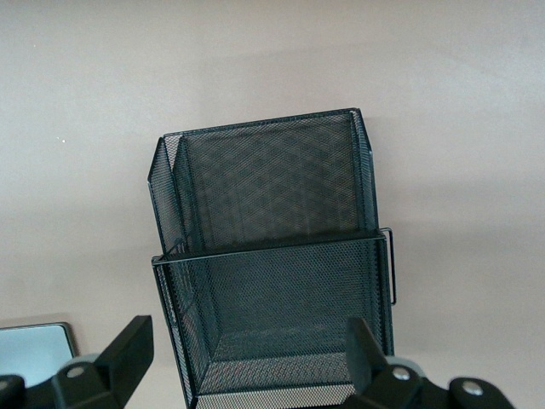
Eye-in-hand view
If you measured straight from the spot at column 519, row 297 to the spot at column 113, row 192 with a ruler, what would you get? Roughly 63.2 centimetres
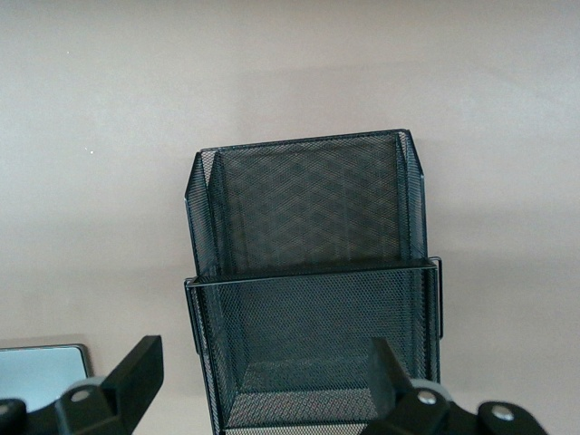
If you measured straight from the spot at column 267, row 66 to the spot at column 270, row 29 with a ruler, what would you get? Roughly 4.5 centimetres
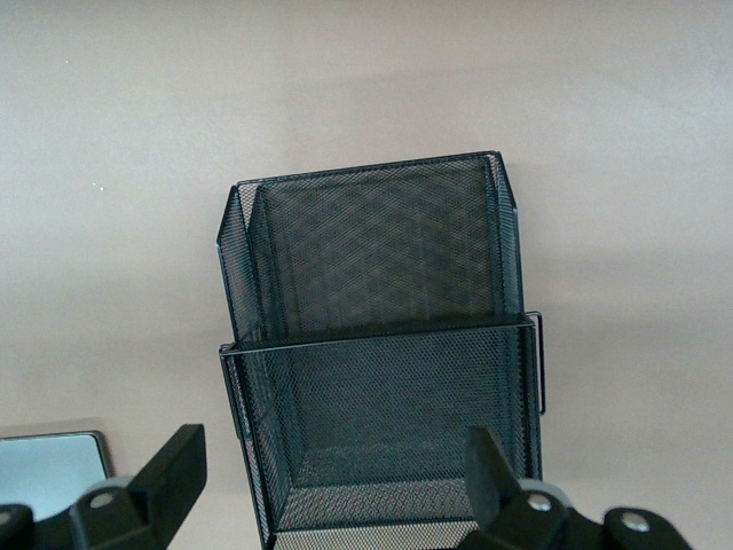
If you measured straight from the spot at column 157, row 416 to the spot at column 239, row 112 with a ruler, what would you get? Roughly 37.4 centimetres
